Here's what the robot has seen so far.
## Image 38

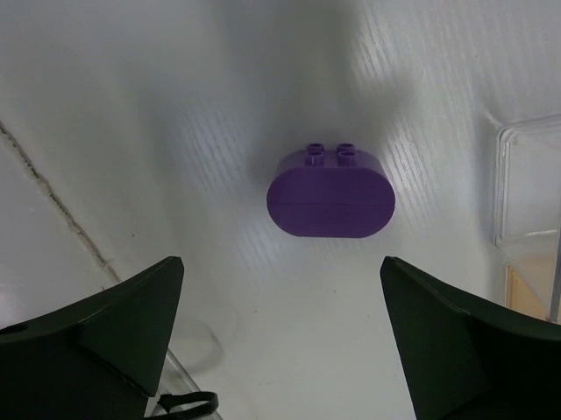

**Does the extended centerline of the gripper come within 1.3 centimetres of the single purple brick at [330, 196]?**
no

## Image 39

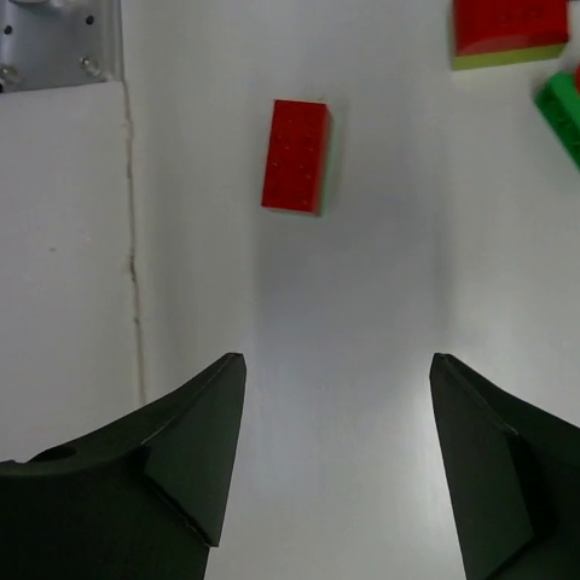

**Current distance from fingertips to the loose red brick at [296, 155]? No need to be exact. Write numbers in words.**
seventeen centimetres

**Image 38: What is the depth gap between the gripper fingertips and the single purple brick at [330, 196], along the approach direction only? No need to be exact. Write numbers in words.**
three centimetres

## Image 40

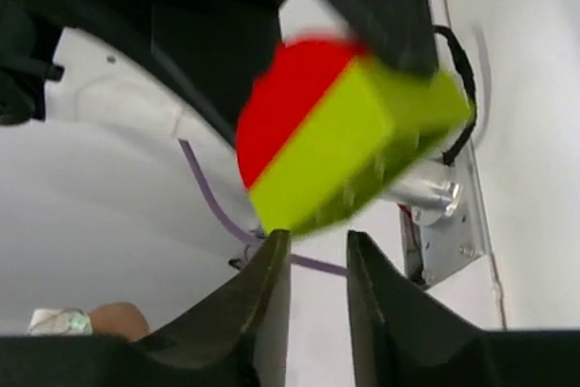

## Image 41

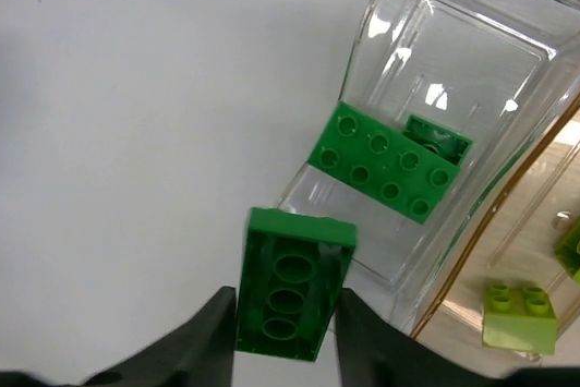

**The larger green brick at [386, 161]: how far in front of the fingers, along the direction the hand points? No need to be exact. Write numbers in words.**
seven centimetres

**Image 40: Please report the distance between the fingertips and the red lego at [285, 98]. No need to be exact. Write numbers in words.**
four centimetres

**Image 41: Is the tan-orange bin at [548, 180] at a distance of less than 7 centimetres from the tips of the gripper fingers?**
no

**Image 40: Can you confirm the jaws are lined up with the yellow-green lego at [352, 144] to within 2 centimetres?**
no

